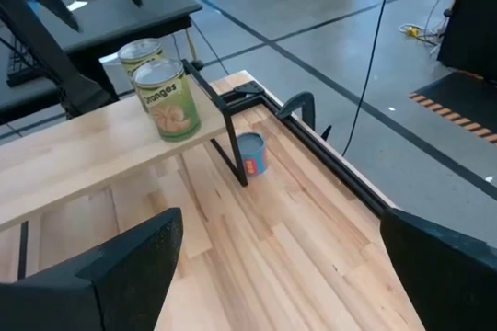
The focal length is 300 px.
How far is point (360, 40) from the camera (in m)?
2.798
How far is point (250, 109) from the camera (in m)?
0.731
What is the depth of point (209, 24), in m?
3.522
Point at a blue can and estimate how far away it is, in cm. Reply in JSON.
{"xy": [252, 154], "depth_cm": 54.1}
